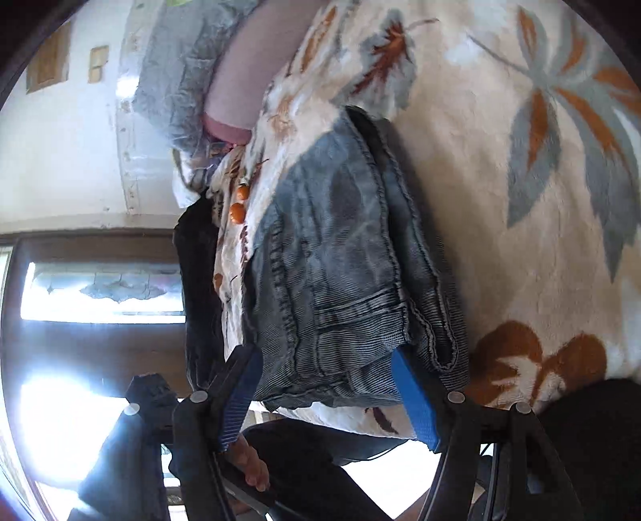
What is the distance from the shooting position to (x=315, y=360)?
147 millimetres

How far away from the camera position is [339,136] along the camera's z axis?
159 millimetres

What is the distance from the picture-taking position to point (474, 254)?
4.37 inches

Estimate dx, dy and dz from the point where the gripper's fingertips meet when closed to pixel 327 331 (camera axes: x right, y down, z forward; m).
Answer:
(0.000, -0.007, 0.017)

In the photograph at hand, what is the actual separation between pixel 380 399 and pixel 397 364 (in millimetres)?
43

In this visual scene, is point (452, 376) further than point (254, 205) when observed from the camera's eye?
No

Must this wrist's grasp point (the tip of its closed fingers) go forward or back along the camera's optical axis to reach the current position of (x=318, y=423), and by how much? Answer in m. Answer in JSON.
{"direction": "forward", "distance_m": 0.139}

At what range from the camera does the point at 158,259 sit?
1214mm

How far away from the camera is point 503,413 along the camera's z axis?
0.210 ft

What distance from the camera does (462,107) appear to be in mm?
103

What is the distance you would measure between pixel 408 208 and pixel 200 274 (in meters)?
0.76

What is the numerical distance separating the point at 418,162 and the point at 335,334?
122 millimetres

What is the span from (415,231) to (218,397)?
0.12 meters

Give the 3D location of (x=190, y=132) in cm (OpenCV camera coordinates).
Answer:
(-42.6, -47.4, 58.8)

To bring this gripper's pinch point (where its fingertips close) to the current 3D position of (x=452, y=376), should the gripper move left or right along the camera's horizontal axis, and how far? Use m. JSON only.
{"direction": "right", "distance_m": 0.063}

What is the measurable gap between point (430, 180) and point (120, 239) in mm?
1617

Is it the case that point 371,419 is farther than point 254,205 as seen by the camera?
No

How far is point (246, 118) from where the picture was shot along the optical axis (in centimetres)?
56.8

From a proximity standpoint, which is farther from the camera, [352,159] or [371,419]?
[371,419]

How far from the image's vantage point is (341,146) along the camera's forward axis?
0.16 metres

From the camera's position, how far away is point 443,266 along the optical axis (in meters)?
0.12

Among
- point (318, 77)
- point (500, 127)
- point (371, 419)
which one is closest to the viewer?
point (500, 127)

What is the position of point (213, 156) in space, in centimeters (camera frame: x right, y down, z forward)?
(-37.8, -42.8, 69.3)

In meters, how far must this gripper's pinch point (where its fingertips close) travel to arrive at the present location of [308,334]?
0.03

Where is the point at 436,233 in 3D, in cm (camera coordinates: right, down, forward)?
(6.5, -2.9, 13.1)

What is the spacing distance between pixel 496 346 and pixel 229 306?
0.60m

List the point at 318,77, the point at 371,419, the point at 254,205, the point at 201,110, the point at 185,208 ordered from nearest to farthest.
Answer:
the point at 371,419, the point at 318,77, the point at 254,205, the point at 201,110, the point at 185,208
